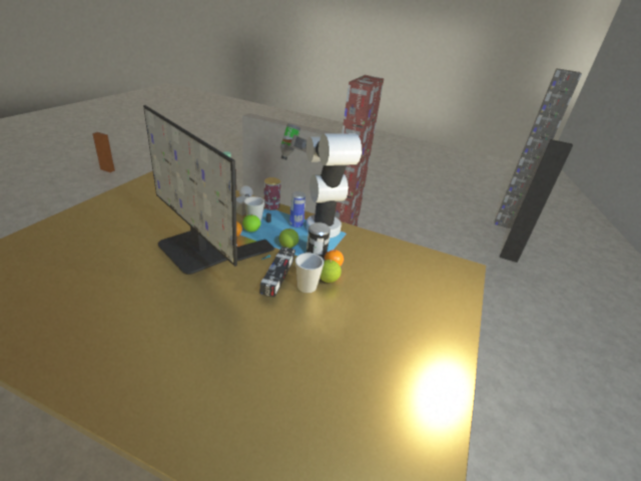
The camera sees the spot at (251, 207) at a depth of 143 cm.
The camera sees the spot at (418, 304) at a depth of 119 cm.
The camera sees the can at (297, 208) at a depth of 144 cm.
